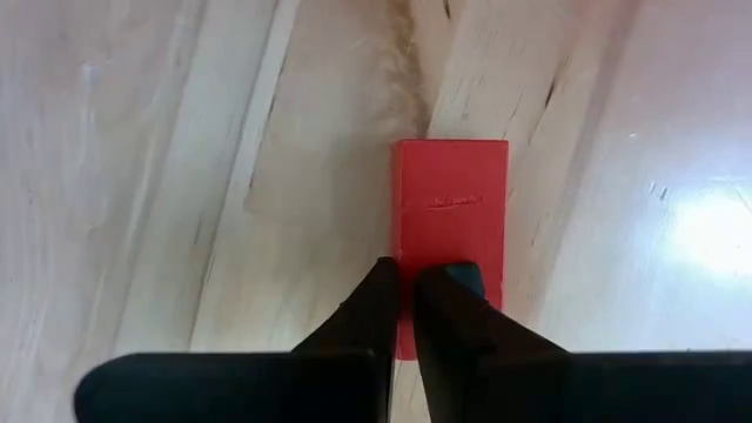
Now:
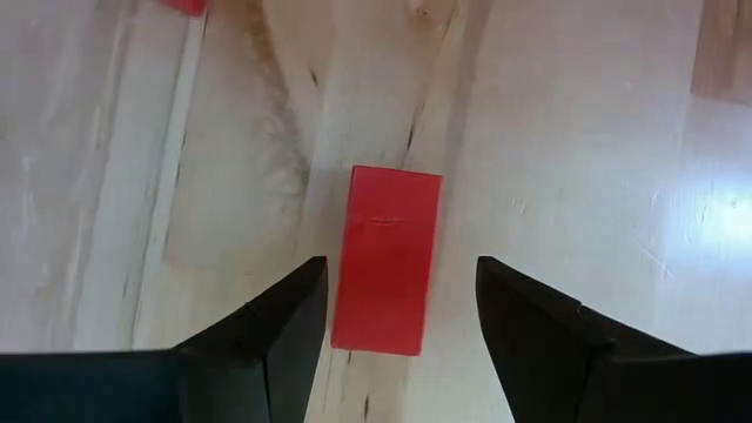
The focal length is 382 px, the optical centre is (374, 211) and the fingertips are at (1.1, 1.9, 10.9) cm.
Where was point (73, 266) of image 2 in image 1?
[138, 202]
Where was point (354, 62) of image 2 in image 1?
out of view
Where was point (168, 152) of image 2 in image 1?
[261, 81]
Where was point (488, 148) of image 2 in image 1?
[635, 118]
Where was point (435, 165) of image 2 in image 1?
[571, 129]
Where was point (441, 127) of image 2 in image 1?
[585, 88]
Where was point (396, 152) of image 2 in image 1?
[531, 109]
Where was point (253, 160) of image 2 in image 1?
[364, 100]
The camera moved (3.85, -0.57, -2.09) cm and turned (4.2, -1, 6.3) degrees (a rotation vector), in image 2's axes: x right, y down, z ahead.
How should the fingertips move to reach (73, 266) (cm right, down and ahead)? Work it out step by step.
In image 1: (138, 202)
Lens distortion: small
Without the rotation = (138, 202) rotated by (-4.2, 1, -6.3) degrees = (148, 255)
Disparity in x = 148 − 73 = 75 px
Pixels from centre = 148 − 374 = -226 px
Depth = (focal length × move right − pixels from centre × move ahead) ÷ disparity = (382 × 3.85 − (-226) × (-2.09)) ÷ 75 = (1470.7 − 472.34) ÷ 75 = 998.36 ÷ 75 = 13.3 cm
Right of the camera = (x − centre x) × depth ÷ focal length = (73 − 374) × 13.3 ÷ 382 = -10.5 cm
Down from the camera = (y − centre y) × depth ÷ focal length = (266 − 211) × 13.3 ÷ 382 = 1.9 cm
Offset = (right, down, depth) − fingertips = (-10.5, 1.9, 13.3) − (1.1, 1.9, 10.9) = (-11.6, 0.0, 2.4) cm
Between the fingers? no
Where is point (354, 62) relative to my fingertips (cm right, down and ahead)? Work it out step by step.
In image 1: out of view, so can't triangulate
Estimated depth ≈ 13.6 cm
Right of the camera = (x − centre x) × depth ÷ focal length = (354 − 374) × 13.6 ÷ 382 = -0.7 cm
Down from the camera = (y − centre y) × depth ÷ focal length = (62 − 211) × 13.6 ÷ 382 = -5.3 cm
Offset = (right, down, depth) − fingertips = (-0.7, -5.3, 13.6) − (1.1, 1.9, 10.9) = (-1.8, -7.2, 2.7) cm
Between the fingers? no
